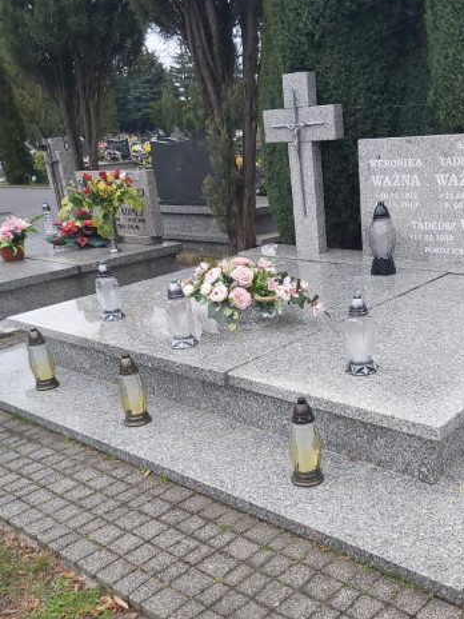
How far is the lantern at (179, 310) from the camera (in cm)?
314.7
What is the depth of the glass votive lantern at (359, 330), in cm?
263.5
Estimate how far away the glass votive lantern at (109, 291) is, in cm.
373.3
